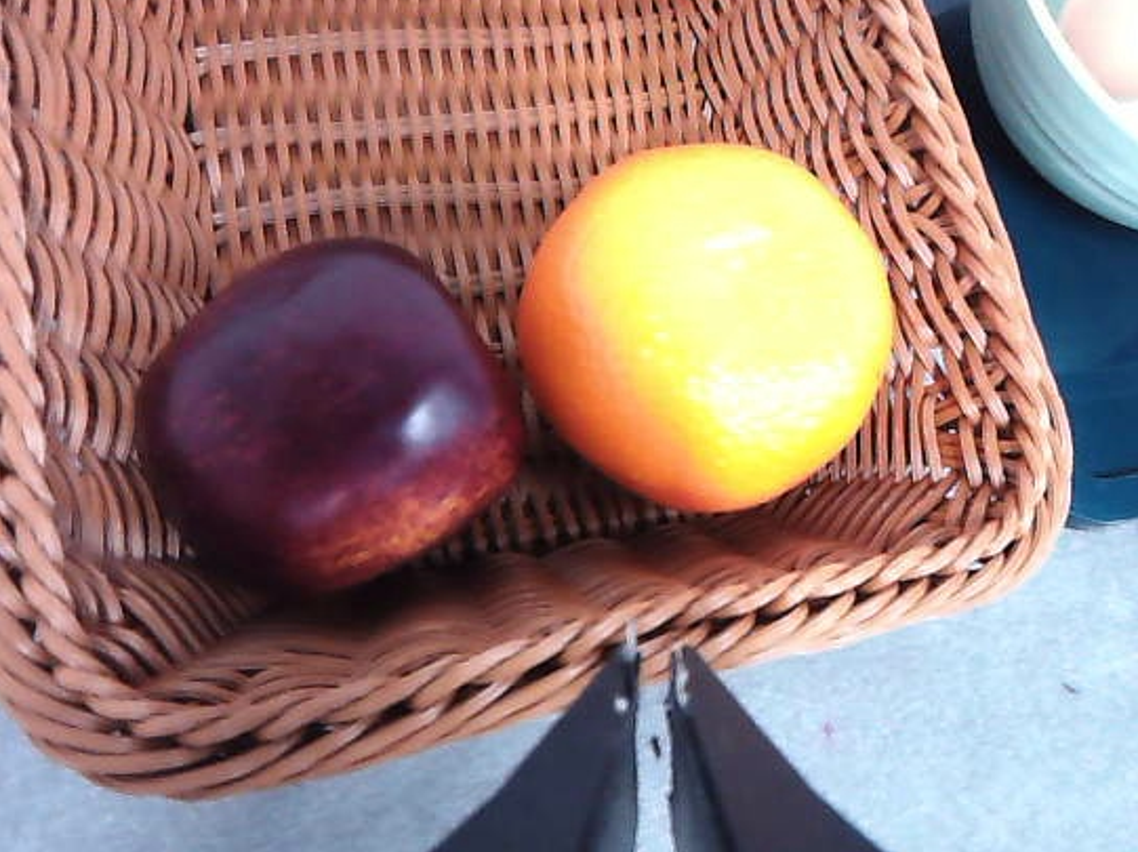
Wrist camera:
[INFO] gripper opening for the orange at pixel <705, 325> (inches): 2.8
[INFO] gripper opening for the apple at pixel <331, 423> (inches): 2.3
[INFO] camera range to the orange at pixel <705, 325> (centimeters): 17.6
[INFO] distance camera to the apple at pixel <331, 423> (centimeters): 15.7
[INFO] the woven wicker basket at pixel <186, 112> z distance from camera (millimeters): 226
